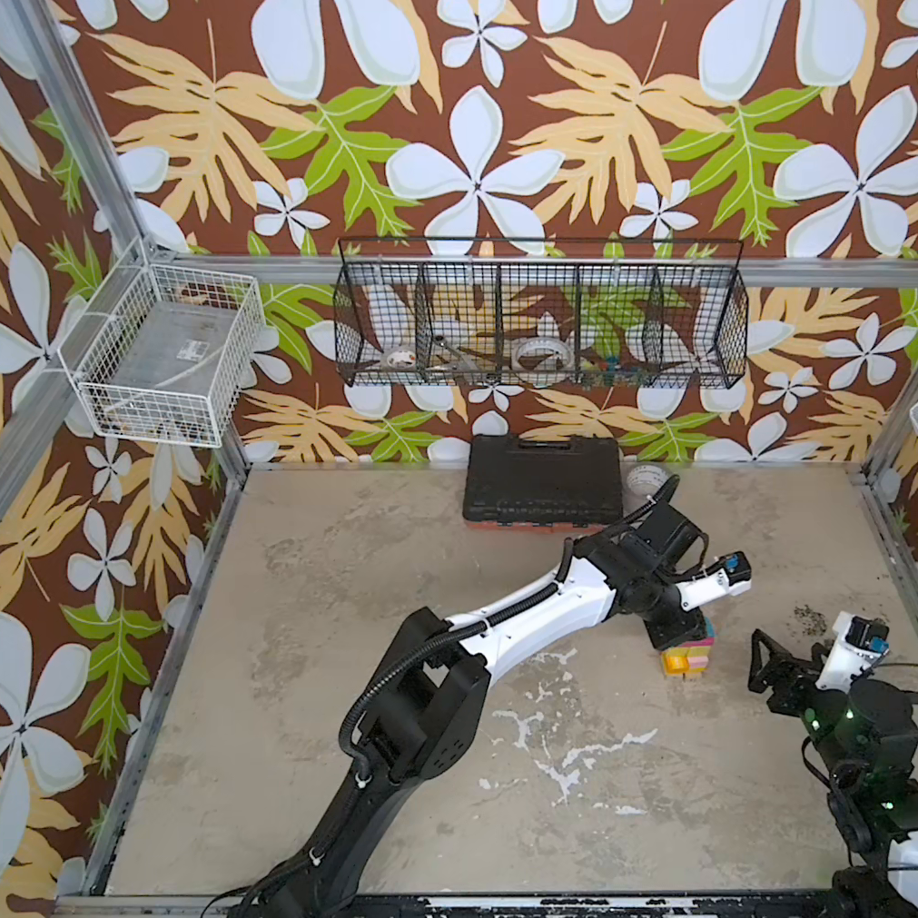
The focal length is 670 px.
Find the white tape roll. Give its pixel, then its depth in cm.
(538, 353), 100.8 cm
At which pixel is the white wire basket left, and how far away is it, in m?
(164, 351), 0.877 m
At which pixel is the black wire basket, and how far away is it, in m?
(426, 310), 0.988 m
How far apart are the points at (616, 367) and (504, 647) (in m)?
0.552
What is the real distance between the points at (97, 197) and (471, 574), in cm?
71.6
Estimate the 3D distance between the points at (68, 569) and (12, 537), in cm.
9.0
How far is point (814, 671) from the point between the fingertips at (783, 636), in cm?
10.3
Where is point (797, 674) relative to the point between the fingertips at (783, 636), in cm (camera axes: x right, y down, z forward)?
-2.4, 2.6, -10.2
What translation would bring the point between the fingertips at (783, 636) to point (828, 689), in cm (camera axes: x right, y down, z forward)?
1.1, 4.3, -10.1
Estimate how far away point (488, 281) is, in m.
0.942
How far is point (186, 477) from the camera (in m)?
1.088
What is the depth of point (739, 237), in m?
0.924
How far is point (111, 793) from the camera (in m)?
0.903
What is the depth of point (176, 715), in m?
0.944
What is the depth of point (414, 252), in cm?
94.1
